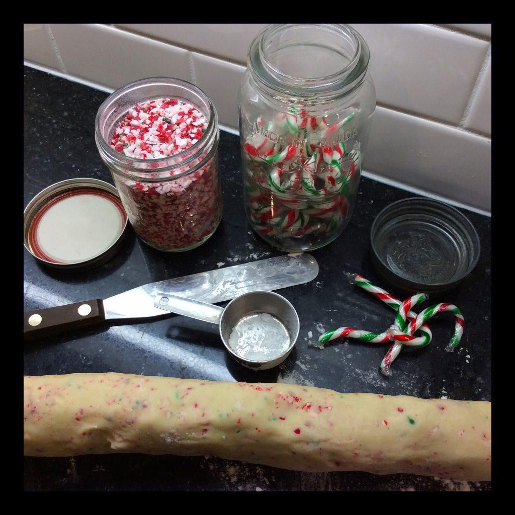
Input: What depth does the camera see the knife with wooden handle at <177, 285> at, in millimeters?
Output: 548 millimeters
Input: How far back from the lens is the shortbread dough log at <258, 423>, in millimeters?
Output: 471 millimeters
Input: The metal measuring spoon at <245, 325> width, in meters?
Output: 0.049 meters
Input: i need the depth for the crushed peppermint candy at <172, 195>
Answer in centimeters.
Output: 51.2 centimeters
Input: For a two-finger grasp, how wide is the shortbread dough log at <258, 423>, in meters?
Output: 0.049 meters
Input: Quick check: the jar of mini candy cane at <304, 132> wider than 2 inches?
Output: yep
